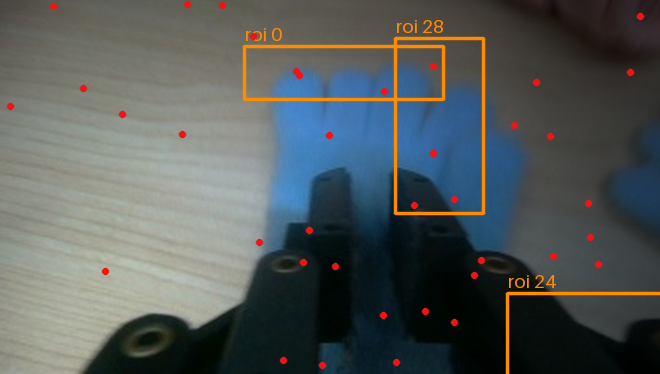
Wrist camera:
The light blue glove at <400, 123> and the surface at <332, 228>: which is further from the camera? the light blue glove at <400, 123>
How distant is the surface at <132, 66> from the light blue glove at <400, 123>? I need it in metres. roughly 0.130 m
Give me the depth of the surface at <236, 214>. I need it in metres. roughly 0.133 m
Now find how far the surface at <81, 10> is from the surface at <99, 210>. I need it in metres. roughly 0.128 m
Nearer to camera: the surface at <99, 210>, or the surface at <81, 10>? the surface at <99, 210>
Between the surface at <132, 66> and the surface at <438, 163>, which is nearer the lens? the surface at <438, 163>
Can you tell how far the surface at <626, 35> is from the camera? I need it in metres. roughly 0.128 m
